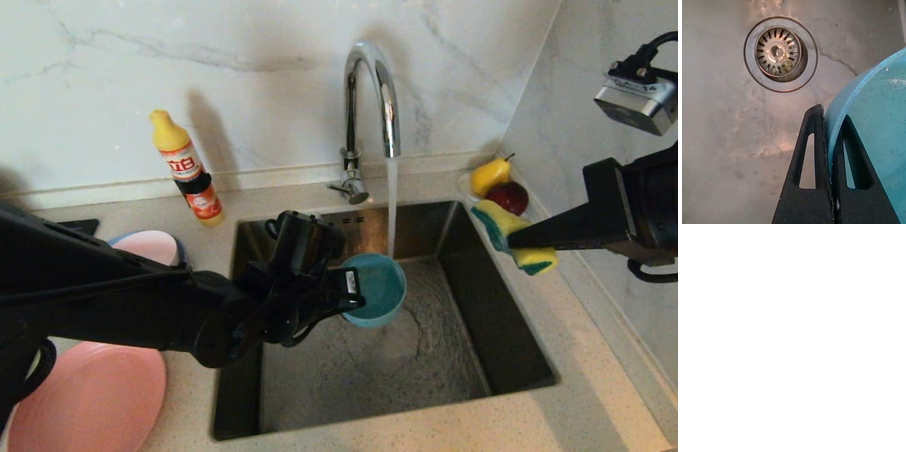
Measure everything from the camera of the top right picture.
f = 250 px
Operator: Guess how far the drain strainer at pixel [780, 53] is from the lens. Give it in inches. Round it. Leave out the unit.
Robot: 16
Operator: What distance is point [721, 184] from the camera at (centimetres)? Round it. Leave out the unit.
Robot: 37
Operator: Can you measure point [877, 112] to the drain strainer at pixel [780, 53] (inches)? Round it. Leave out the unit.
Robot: 10
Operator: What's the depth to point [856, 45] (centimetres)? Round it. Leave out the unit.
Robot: 43
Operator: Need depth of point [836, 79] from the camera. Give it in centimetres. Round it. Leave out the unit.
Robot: 43
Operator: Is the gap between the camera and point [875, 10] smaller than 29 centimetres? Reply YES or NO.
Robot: NO
